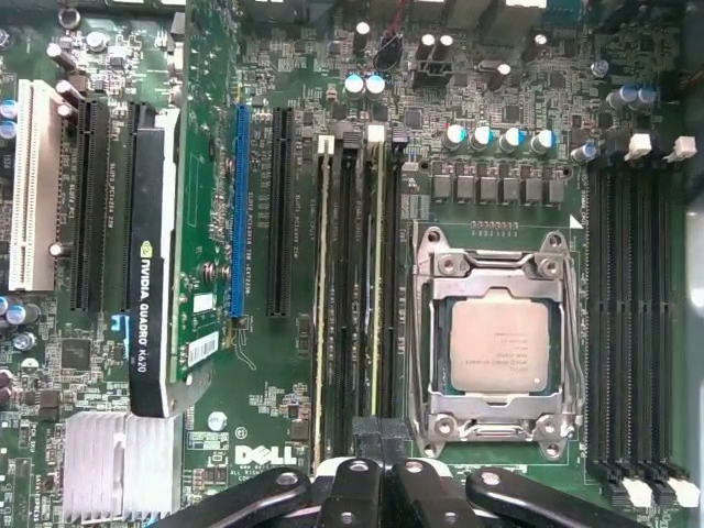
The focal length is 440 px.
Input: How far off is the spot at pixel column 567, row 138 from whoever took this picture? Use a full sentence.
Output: The spot at pixel column 567, row 138 appears at a camera distance of 20.1cm.
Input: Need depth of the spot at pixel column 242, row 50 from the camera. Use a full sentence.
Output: The depth of the spot at pixel column 242, row 50 is 19.5cm.
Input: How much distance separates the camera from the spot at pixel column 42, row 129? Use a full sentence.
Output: The spot at pixel column 42, row 129 lies at roughly 17.6cm from the camera.
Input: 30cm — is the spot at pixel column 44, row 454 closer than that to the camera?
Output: yes
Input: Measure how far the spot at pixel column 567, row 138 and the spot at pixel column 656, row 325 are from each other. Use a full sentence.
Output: Measured in 3D, the distance from the spot at pixel column 567, row 138 to the spot at pixel column 656, row 325 is 9.6cm.
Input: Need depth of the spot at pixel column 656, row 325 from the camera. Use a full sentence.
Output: The camera sees the spot at pixel column 656, row 325 at a depth of 19.9cm.
